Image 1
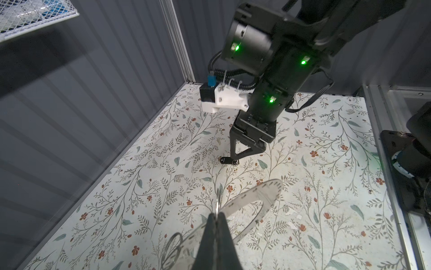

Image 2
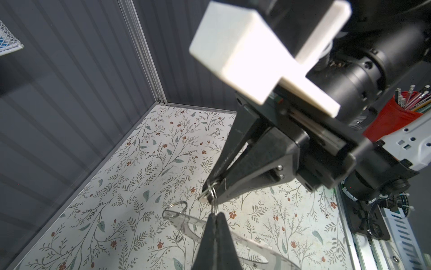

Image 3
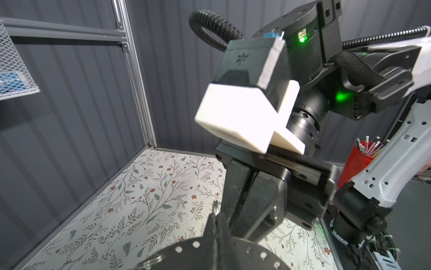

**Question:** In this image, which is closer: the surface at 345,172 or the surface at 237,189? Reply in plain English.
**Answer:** Closer: the surface at 237,189

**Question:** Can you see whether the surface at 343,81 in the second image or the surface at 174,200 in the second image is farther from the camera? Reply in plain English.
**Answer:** Farther: the surface at 174,200 in the second image

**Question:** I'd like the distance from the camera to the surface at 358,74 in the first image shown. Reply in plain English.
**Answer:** Approximately 51.5 cm.

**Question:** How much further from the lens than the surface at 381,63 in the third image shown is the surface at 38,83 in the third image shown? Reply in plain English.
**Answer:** Around 22.6 cm deeper.

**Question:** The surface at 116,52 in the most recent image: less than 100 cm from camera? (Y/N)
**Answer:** Y

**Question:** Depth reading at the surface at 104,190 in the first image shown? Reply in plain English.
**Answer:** 44.4 cm, roughly.

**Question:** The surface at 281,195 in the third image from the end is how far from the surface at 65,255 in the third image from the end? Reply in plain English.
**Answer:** I'd say 51.4 cm.

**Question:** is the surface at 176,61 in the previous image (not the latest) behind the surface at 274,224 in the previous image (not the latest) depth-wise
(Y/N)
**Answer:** Y

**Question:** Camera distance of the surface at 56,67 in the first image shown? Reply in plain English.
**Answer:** It's roughly 36.9 cm from the lens.

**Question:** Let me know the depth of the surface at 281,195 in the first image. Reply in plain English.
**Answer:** I'd say 34.8 cm.

